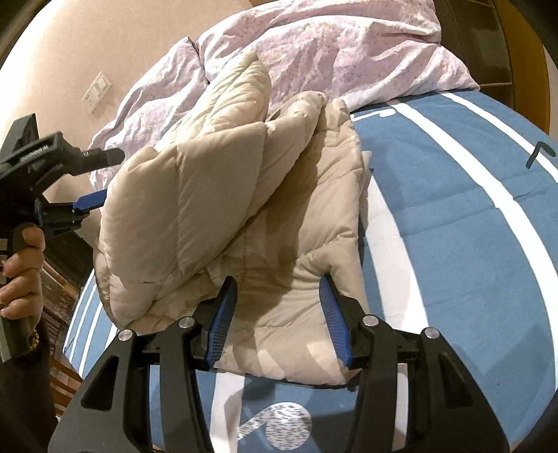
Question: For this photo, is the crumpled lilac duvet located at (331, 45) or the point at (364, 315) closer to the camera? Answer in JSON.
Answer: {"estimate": "point at (364, 315)"}

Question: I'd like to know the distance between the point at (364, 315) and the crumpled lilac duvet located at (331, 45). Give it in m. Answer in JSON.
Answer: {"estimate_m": 0.420}

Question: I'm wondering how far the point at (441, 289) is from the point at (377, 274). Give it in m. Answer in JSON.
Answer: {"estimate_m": 0.050}

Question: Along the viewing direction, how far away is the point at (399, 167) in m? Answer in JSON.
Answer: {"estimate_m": 0.205}

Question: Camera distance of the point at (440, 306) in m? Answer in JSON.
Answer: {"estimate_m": 0.103}

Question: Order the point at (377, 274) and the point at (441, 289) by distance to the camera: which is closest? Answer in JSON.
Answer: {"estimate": "point at (441, 289)"}

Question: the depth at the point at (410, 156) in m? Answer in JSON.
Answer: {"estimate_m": 0.209}

